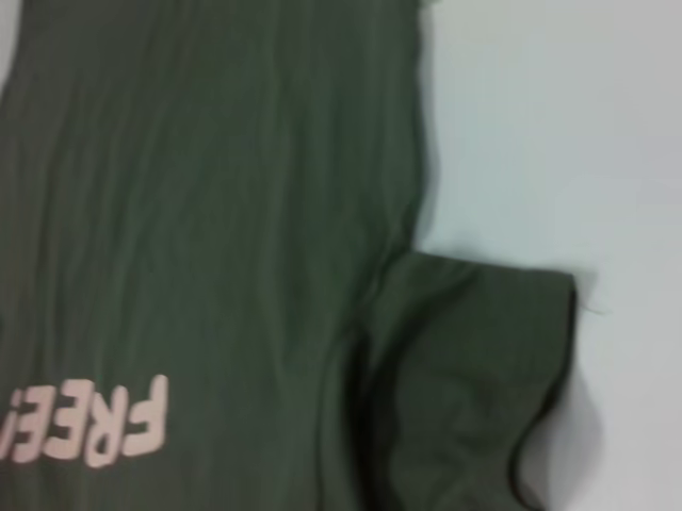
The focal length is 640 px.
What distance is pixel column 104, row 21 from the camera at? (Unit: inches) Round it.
25
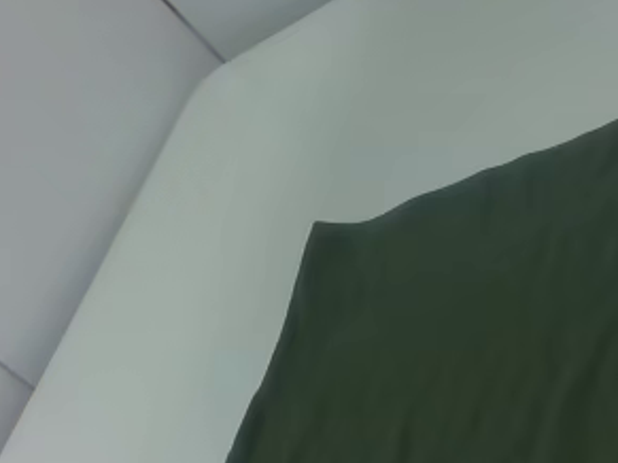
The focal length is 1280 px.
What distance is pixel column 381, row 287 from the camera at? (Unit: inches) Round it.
28
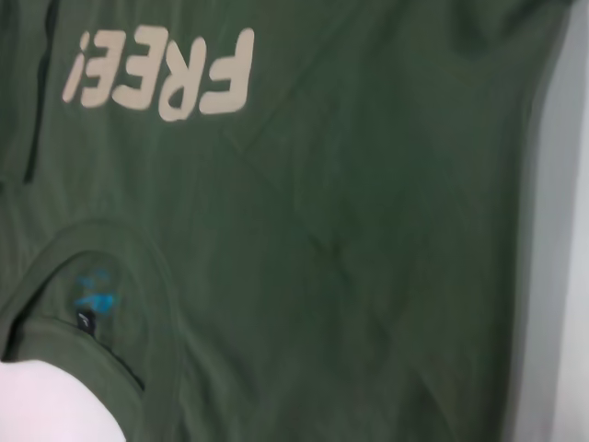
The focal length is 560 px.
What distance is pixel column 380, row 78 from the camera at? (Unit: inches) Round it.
10
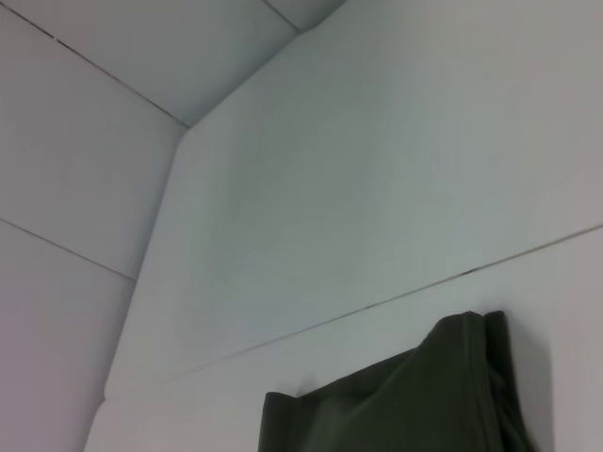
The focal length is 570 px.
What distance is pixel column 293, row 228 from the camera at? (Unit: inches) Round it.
28
